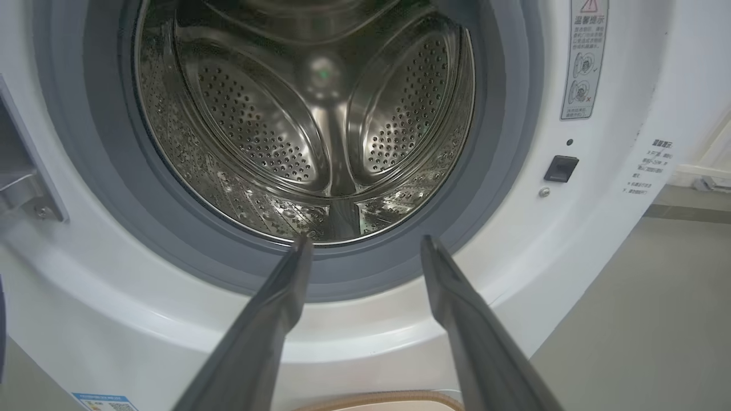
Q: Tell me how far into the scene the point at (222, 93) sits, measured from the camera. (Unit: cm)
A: About 48cm.
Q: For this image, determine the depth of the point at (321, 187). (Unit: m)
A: Its depth is about 0.61m.
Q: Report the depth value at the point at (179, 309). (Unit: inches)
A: Approximately 11in.
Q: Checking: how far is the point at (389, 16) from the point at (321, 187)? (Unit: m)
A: Approximately 0.34m.
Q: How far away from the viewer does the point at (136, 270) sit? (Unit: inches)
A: Somewhere near 10in.
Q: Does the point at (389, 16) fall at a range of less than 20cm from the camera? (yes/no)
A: No
